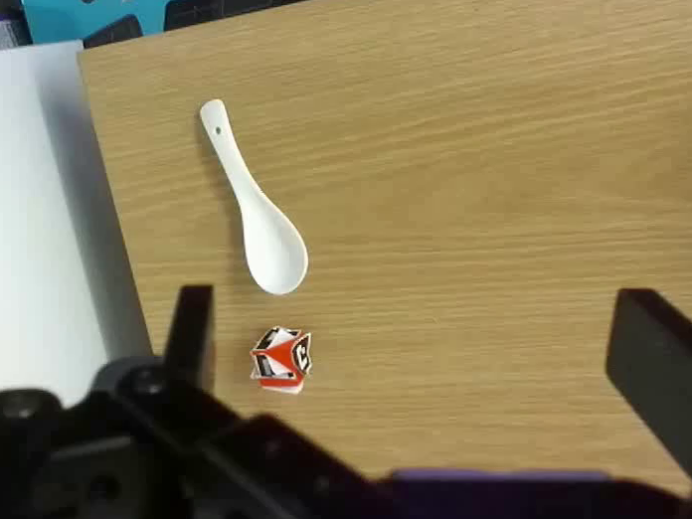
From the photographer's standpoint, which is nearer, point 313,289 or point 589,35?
point 589,35

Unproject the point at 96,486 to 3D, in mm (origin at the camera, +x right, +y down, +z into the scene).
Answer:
(-39, 35, 112)

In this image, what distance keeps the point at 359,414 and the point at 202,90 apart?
26.3cm

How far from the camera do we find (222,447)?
0.092 metres

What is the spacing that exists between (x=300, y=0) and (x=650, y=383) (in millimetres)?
416

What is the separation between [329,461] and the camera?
0.091m

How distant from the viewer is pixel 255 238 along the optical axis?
51.3 centimetres

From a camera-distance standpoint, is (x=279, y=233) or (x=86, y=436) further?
(x=279, y=233)

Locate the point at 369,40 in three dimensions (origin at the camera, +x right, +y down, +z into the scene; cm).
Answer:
(1.4, -14.0, 46.2)

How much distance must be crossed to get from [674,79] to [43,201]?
0.452m

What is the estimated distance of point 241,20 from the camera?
0.474 metres

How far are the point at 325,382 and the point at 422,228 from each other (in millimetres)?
141

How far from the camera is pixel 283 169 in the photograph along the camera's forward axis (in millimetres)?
502

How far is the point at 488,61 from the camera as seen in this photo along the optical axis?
0.453 meters

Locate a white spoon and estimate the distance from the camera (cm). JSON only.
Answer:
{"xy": [271, 246], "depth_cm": 51.4}

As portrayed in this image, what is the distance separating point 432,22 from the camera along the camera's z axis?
451mm

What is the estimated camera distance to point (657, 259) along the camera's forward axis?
1.560ft

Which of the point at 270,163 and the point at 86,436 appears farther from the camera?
the point at 270,163
